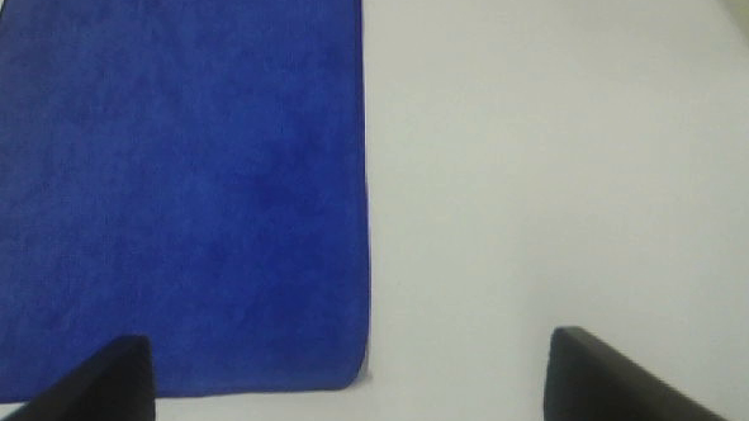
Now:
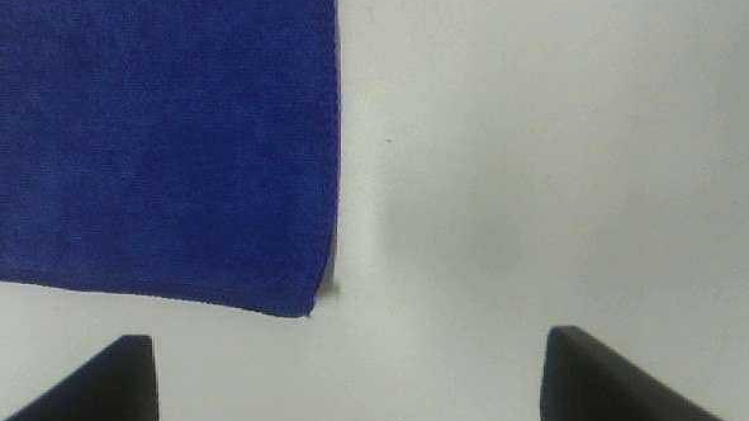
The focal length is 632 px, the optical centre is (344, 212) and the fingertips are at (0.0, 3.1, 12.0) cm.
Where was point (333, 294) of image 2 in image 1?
[368, 381]
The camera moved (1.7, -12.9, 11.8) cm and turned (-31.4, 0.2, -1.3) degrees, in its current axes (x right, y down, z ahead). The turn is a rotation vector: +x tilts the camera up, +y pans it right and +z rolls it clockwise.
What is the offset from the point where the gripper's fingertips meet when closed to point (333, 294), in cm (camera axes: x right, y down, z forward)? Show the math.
Same point in image 1: (368, 381)
Lens distortion: small
Without the rotation = (368, 381) rotated by (31.4, -0.2, 1.3) degrees = (366, 26)
Disparity in y = 26 - 294 = -268 px
Pixels from centre = 26 - 212 = -186 px
Depth = (focal length * move down - pixels from centre * move ahead) / disparity = (632 * (-12.9) - (-186) * 11.8) / (-268) = (-8152.8 - (-2194.8)) / (-268) = -5958 / (-268) = 22.2 cm
Right of the camera = (x - centre x) * depth / focal length = (333 - 344) * 22.2 / 632 = -0.4 cm
Down from the camera = (y - centre y) * depth / focal length = (294 - 212) * 22.2 / 632 = 2.9 cm
Offset = (right, down, depth) - fingertips = (-0.4, 2.9, 22.2) - (0.0, 3.1, 12.0) = (-0.4, -0.2, 10.2) cm
If I closed now, would that point be between the fingertips? no
